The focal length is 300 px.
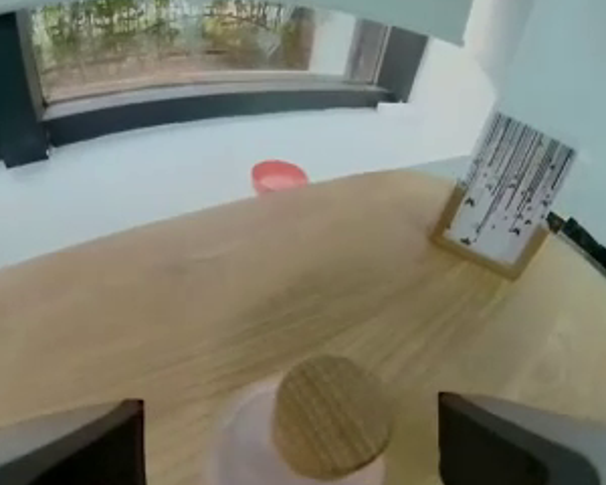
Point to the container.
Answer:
[301,465]

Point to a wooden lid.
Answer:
(330, 419)

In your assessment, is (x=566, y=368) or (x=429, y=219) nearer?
(x=566, y=368)

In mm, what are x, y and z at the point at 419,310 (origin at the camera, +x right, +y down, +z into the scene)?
(95, 55, 238)

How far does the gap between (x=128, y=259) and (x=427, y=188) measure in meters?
0.360

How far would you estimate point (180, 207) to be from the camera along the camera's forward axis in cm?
39.5

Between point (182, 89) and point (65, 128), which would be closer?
point (65, 128)

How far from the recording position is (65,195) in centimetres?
37.0

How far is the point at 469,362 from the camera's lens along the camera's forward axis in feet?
0.676

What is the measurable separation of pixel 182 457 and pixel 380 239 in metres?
0.244

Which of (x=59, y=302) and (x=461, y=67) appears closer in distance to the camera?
(x=59, y=302)

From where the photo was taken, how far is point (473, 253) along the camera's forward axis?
294 millimetres

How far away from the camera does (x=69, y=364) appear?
0.154m

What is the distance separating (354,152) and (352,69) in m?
0.449

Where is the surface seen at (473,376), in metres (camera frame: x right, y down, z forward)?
(0.126, 0.099, 0.197)

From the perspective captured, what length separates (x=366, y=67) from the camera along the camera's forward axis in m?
0.872

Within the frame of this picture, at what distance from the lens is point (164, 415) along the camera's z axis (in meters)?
0.148

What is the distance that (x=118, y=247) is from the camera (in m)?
0.226

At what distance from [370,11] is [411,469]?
25.87 inches
